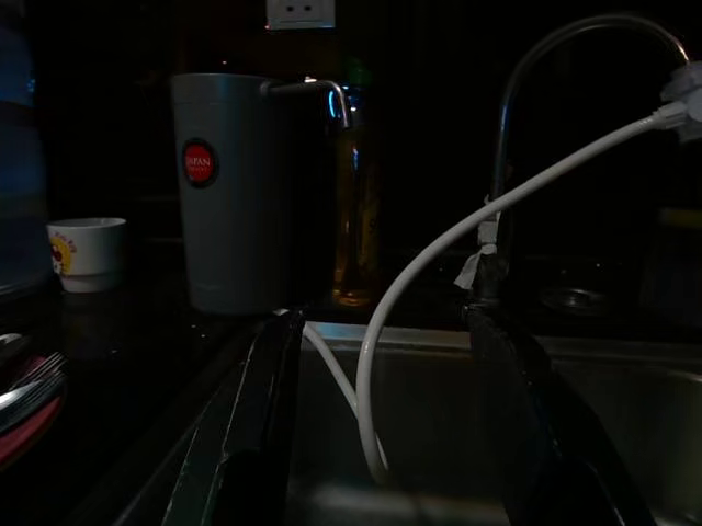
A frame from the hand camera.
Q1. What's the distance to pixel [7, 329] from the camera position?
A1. That's 42.5cm.

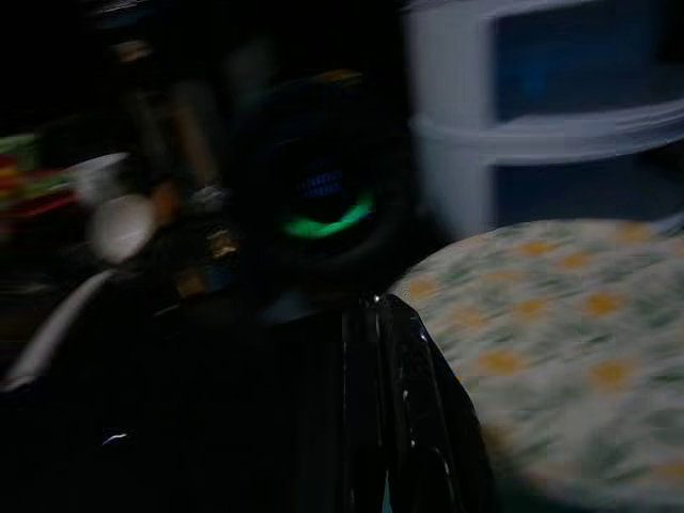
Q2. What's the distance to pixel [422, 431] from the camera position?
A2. That's 6.6cm.

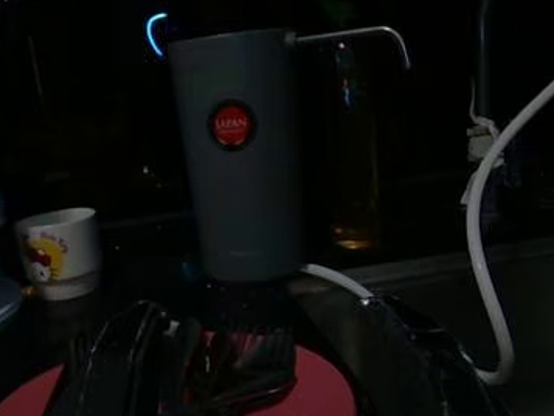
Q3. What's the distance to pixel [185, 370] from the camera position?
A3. That's 41.0cm.

